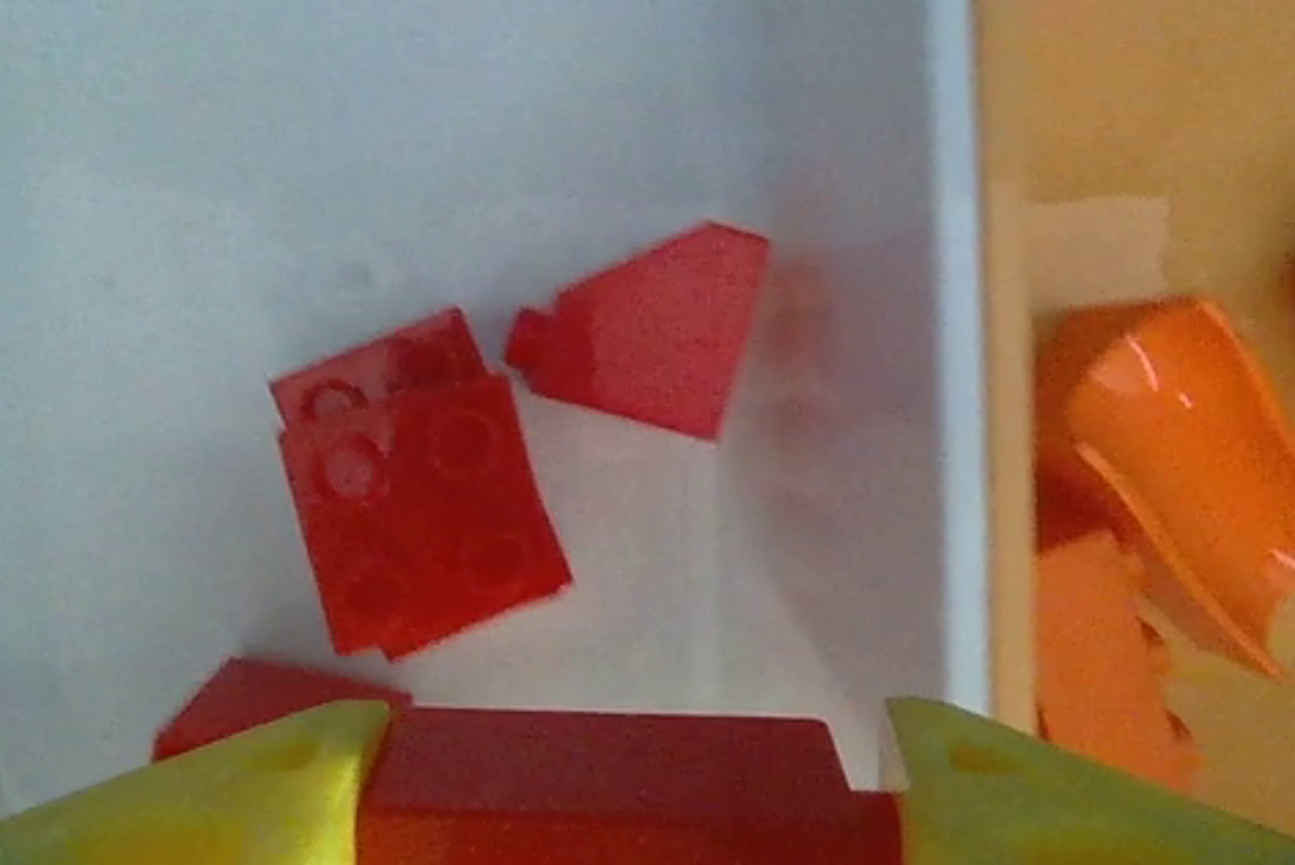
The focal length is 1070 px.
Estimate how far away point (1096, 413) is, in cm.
17.0
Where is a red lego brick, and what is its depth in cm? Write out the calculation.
Position in the image: (643, 341)
Edge pixels: (561, 291), (744, 339)
Size in pixels = √((744 − 561)² + (339 − 291)²) = 189 px
Real size ≈ 2.8 cm
Distance from the camera = focal length × real size ÷ size in pixels = 1070 × 2.8 ÷ 189 = 15.9 cm
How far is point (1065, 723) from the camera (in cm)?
16.4
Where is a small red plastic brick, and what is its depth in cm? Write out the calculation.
Position in the image: (429, 355)
Edge pixels: (280, 416), (474, 338)
Size in pixels = √((474 − 280)² + (416 − 338)²) = 209 px
Real size ≈ 3.1 cm
Distance from the camera = focal length × real size ÷ size in pixels = 1070 × 3.1 ÷ 209 = 15.9 cm
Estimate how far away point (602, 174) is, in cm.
18.9
